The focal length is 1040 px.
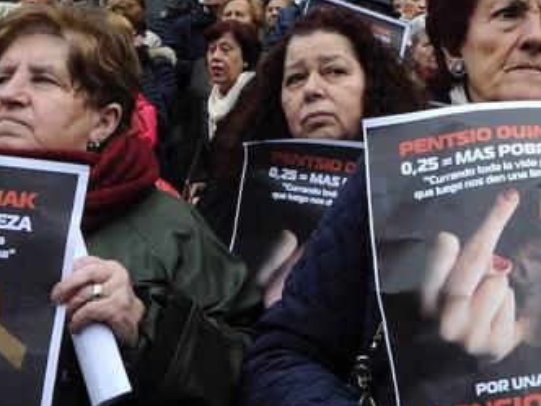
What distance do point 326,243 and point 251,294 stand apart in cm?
49

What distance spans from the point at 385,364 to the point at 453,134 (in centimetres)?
47

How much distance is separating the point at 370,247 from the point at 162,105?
5.04m

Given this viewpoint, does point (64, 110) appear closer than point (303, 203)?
Yes

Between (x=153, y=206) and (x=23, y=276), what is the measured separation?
62 cm

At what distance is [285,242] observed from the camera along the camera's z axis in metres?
3.19

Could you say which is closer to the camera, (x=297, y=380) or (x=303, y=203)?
(x=297, y=380)

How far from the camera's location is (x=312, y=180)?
3317 mm

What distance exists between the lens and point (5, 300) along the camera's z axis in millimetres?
2051

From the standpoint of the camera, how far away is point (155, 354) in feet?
7.24

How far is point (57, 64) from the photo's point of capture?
8.72 feet

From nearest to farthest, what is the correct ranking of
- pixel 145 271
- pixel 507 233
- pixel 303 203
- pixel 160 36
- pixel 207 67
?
pixel 507 233
pixel 145 271
pixel 303 203
pixel 207 67
pixel 160 36

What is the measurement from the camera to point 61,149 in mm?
2550

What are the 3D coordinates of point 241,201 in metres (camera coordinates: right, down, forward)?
(-0.09, -0.01, 3.33)

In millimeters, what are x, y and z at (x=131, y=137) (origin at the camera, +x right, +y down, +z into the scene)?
(-373, -174, 2760)

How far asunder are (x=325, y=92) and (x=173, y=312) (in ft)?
4.98

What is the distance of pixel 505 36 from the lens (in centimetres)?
234

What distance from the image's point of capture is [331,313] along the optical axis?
221cm

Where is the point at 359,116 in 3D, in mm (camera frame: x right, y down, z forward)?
(307, -299, 3587)

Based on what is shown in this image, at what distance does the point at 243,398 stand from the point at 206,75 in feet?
17.6

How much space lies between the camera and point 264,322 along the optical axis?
229cm

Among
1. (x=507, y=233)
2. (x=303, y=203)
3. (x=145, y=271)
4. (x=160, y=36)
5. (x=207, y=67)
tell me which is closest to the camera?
(x=507, y=233)

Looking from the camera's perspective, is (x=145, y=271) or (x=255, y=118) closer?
(x=145, y=271)
